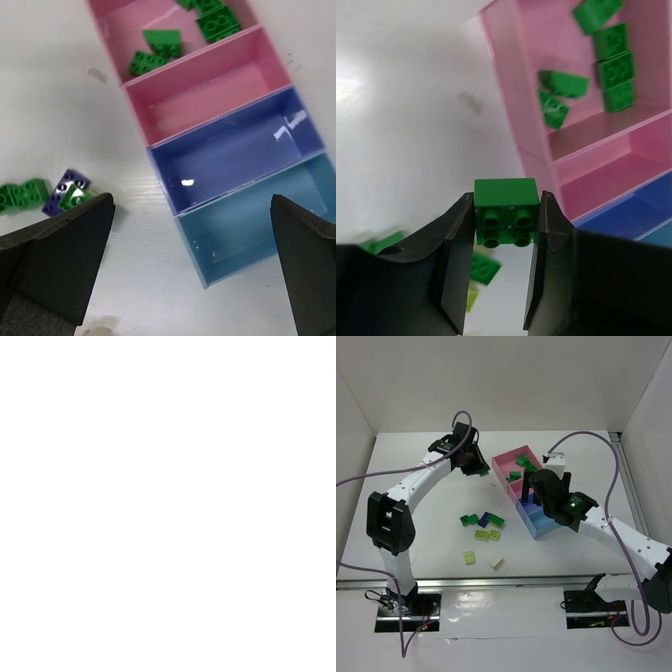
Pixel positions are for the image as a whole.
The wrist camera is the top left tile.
- What direction, left or right, puts the gripper in line with the periwinkle box seen at (x=251, y=168)? Answer in a sentence.
- To grasp the periwinkle box seen at (x=251, y=168), the jaws have to slide right.
- In which lateral direction, left or right, does the light blue box seen at (x=251, y=238) sit relative to the gripper? Answer in a sentence.
- To line up with the light blue box seen at (x=251, y=238), the gripper must shift right.
- Project the fingertip-to-periwinkle box seen at (x=251, y=168) vector onto the approach axis: how long is it? Answer in a sentence.
- The fingertips would come level with the periwinkle box seen at (x=251, y=168) after a forward move of 13.8cm.
- Would the gripper still be short of the light blue box seen at (x=251, y=238) after advancing 3cm in the direction it points?
- yes
